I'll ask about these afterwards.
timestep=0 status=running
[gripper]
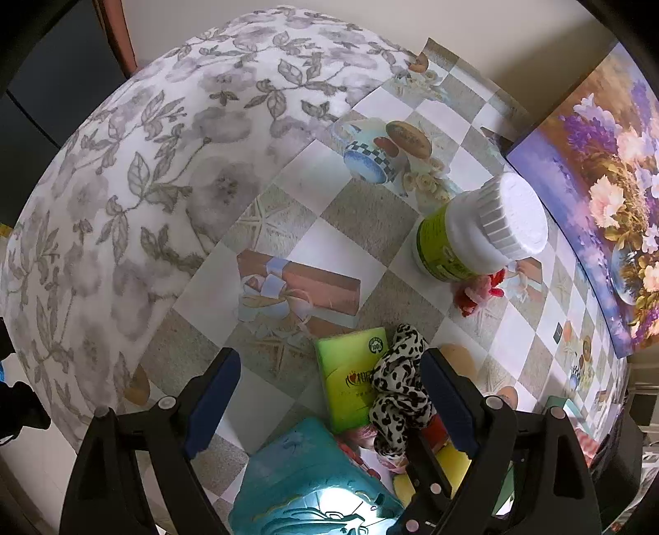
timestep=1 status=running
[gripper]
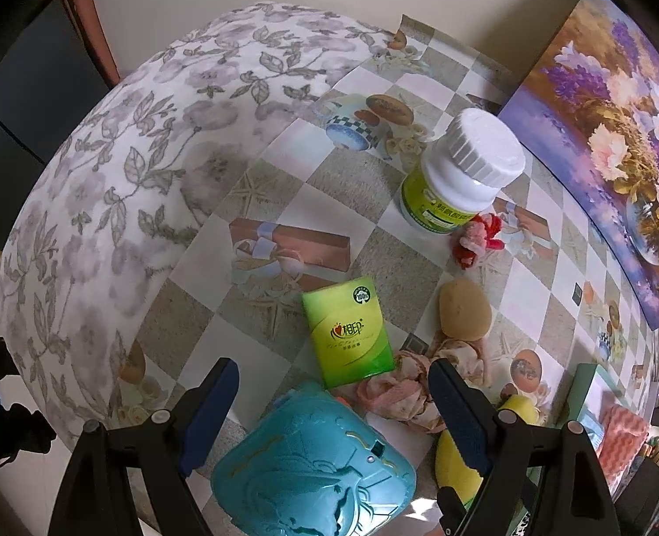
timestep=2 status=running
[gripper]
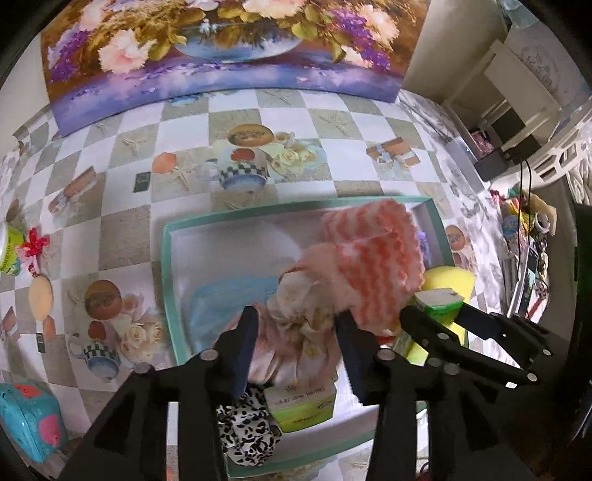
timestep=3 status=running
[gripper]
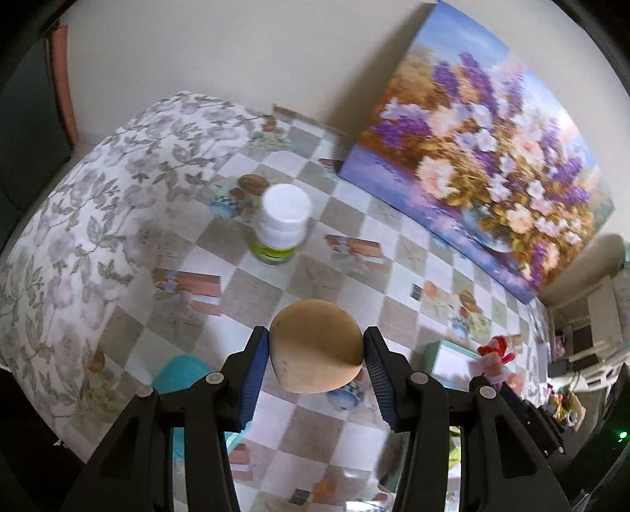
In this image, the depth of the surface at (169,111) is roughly 37.2 cm.
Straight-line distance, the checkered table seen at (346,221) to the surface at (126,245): 32.5 cm.
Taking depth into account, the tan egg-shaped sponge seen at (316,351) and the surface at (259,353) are 2.6 cm apart.
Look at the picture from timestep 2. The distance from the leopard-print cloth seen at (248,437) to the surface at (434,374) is 13.6 cm.
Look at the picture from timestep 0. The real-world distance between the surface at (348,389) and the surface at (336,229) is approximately 11.6 cm.
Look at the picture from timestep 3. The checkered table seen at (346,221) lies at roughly 36.9 cm from the camera.
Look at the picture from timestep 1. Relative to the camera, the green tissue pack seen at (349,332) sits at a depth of 16.0 cm.
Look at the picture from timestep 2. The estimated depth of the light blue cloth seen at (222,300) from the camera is 15.7 cm.
